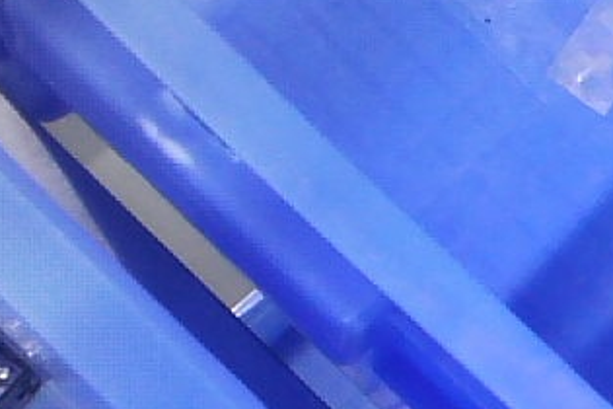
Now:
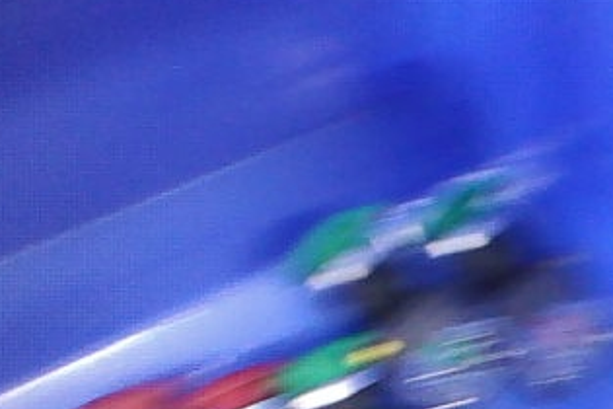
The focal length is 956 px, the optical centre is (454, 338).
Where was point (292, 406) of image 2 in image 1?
out of view
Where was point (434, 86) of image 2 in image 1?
out of view
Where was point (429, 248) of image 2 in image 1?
out of view
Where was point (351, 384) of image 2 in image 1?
out of view
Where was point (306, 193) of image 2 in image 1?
out of view
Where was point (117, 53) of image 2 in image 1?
out of view
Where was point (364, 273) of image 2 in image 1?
out of view
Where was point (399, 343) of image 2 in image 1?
out of view
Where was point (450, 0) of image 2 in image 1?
out of view
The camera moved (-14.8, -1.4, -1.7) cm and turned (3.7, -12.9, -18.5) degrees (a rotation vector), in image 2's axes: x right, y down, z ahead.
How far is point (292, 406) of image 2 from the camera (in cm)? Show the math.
In image 1: out of view, so can't triangulate
Estimated depth ≈ 29.7 cm
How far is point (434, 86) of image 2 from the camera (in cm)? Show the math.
In image 1: out of view, so can't triangulate
Estimated depth ≈ 34.6 cm
